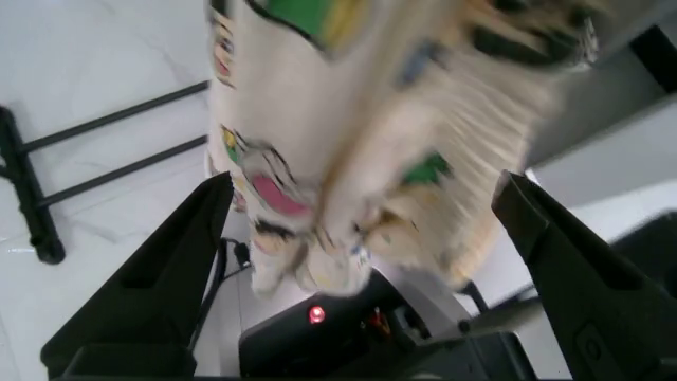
pixel (646, 66) vs pixel (33, 46) nearer	Pixel (33, 46)
camera depth of pixel (47, 131)	810 millimetres
depth to pixel (638, 42)	1179 millimetres
depth to pixel (657, 192)	1001 millimetres
pixel (643, 28) depth value	1024 millimetres
